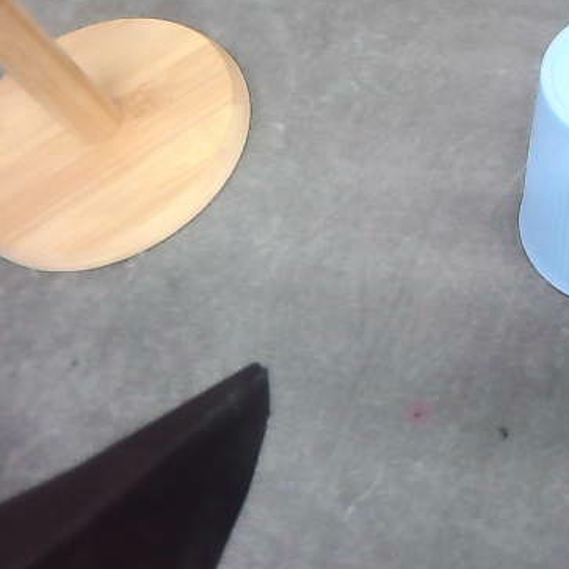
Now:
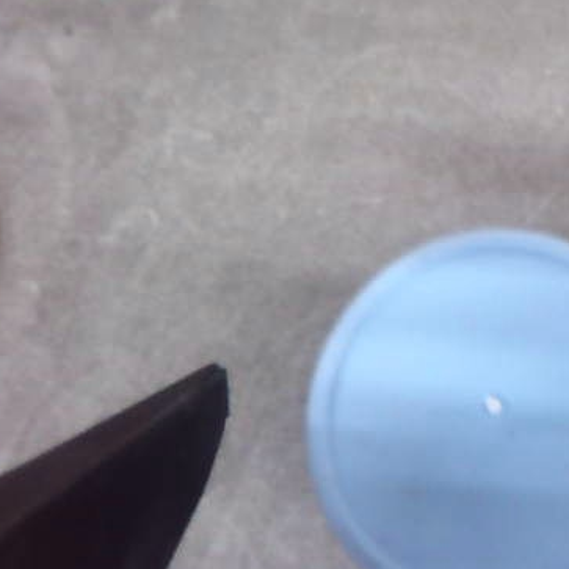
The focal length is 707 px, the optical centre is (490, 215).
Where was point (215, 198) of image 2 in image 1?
[394, 73]
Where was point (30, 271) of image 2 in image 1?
[276, 118]
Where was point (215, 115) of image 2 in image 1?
[387, 23]
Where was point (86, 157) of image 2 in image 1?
[303, 50]
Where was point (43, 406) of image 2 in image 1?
[298, 191]
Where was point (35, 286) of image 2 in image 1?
[281, 126]
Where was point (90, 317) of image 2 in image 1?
[321, 142]
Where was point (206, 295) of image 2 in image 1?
[395, 128]
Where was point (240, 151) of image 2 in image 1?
[407, 45]
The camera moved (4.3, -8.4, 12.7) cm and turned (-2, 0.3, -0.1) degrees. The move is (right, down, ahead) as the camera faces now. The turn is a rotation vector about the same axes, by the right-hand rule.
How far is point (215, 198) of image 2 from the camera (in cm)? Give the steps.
In image 1: (394, 73)
Lens distortion: small
With the camera's turn undone = (394, 73) rotated by (2, -0.3, 0.1) degrees = (390, 47)
Disparity in x = 390 − 215 = 175 px
Pixels from centre = 390 − 490 = -100 px
Depth = (focal length × move right − pixels from centre × move ahead) / disparity = (707 × 4.3 − (-100) × 12.7) / 175 = (3040.1 − (-1270)) / 175 = 4310.1 / 175 = 24.6 cm
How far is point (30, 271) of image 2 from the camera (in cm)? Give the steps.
In image 1: (276, 118)
Lens distortion: small
With the camera's turn undone = (276, 118) rotated by (2, -0.3, 0.1) degrees = (271, 92)
Disparity in x = 271 − 30 = 241 px
Pixels from centre = 271 − 490 = -219 px
Depth = (focal length × move right − pixels from centre × move ahead) / disparity = (707 × 4.3 − (-219) × 12.7) / 241 = (3040.1 − (-2781.3)) / 241 = 5821.4 / 241 = 24.2 cm
